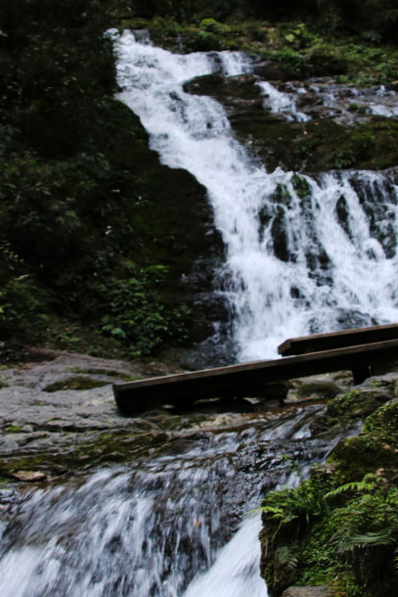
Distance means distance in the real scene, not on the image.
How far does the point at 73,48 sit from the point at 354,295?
27.0ft

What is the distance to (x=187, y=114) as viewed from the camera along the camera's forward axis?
16.2 meters

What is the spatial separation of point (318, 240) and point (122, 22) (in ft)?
44.0

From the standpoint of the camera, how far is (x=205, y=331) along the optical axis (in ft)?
36.3

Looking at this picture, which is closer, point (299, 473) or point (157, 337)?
point (299, 473)

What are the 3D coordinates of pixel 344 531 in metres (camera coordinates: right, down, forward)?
(0.70, 1.11, 2.93)

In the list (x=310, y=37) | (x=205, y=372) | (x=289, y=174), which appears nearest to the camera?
(x=205, y=372)

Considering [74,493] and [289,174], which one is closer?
[74,493]

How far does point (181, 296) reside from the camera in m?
11.6

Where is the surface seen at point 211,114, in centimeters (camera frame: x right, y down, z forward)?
(34, -490, 1605)

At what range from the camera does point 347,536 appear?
2844mm

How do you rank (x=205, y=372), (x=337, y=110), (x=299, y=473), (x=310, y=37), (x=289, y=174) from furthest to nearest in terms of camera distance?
(x=310, y=37) > (x=337, y=110) > (x=289, y=174) > (x=205, y=372) > (x=299, y=473)

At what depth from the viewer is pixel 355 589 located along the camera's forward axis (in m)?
2.80

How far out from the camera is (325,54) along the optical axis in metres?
19.7

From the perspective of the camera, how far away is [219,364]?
10355 mm

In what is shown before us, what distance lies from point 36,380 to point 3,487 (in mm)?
3311

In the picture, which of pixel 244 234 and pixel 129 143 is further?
pixel 129 143

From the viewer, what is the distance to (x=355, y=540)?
275cm

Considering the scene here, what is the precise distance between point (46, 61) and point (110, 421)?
9289mm

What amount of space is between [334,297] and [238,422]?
17.3ft

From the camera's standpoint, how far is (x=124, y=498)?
14.7 feet

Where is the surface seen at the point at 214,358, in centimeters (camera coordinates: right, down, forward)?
(28, 103, 1055)

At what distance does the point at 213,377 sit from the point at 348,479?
3624 millimetres
